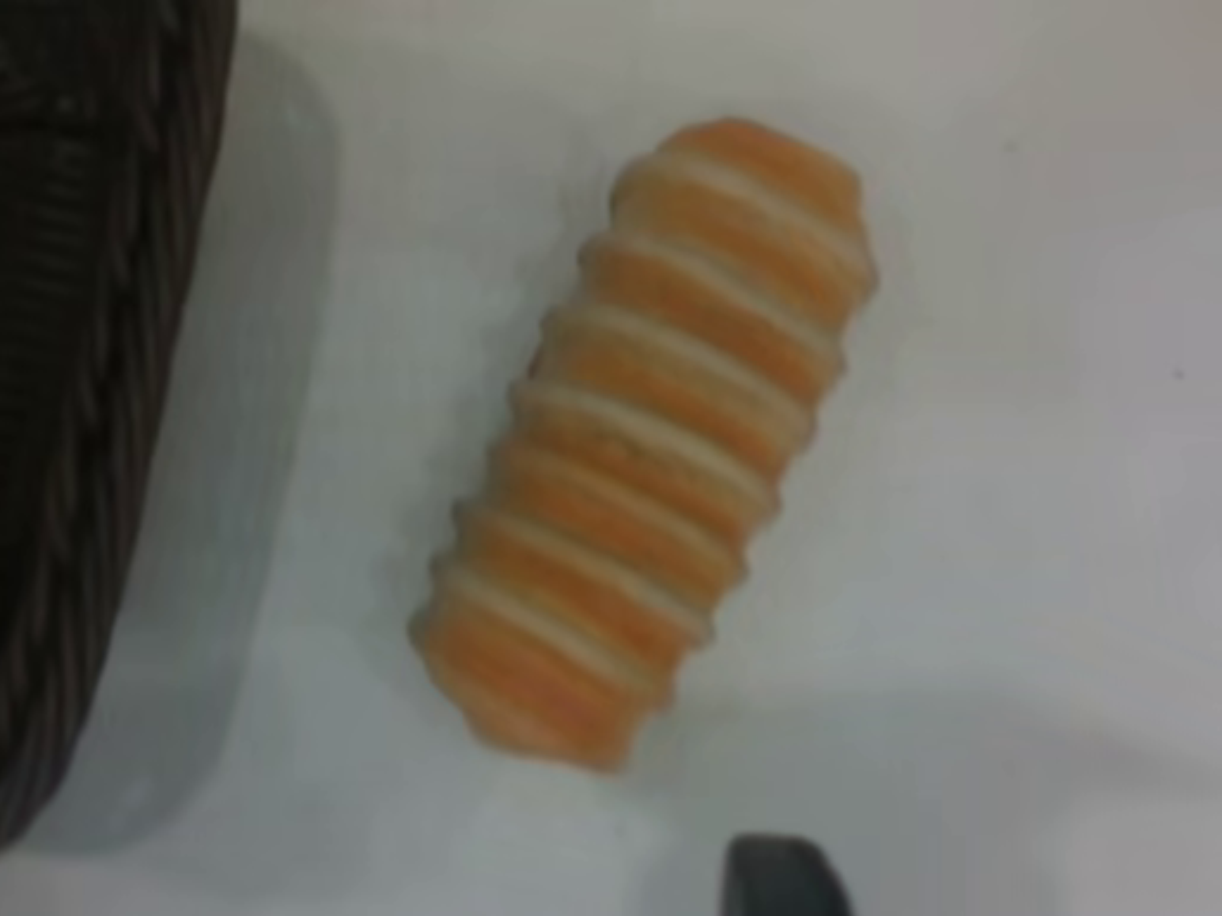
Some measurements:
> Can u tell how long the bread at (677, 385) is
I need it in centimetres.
14.4 centimetres
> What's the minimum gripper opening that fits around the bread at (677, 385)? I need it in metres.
0.061 metres
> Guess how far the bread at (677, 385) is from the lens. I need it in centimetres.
29.5 centimetres
